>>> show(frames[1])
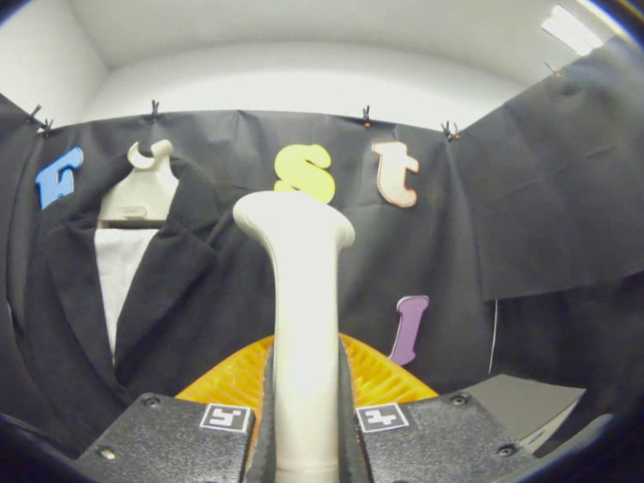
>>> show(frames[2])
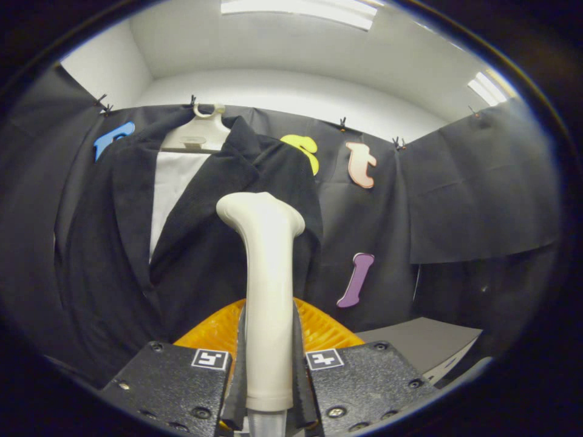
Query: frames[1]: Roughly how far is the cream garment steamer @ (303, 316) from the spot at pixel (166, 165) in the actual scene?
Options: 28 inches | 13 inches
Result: 13 inches
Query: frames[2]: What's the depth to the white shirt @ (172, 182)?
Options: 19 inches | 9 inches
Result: 9 inches
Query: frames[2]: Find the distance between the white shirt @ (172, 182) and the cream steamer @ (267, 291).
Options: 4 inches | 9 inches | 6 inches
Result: 9 inches
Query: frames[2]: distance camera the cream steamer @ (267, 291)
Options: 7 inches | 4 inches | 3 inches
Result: 4 inches
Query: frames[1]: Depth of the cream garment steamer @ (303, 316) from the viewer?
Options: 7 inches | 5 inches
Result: 5 inches
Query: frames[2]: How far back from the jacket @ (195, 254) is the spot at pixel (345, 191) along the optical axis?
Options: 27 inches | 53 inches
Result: 27 inches
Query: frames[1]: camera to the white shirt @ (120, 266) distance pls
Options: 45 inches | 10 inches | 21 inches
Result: 10 inches
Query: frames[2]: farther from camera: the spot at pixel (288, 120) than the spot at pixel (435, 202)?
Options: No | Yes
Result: Yes
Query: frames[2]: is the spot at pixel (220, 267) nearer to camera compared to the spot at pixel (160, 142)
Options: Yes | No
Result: Yes
